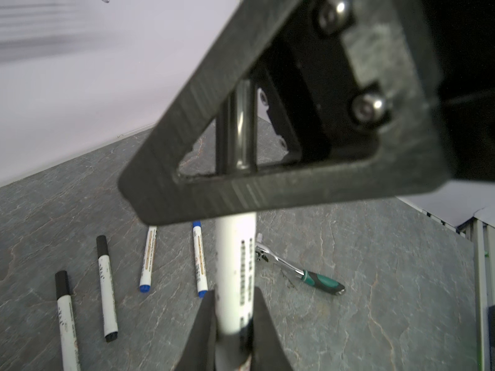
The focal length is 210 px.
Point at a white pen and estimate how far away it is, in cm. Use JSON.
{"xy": [109, 311], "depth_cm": 25.8}
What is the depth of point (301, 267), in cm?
34.3
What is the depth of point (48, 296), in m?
0.270
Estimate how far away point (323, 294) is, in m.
0.319
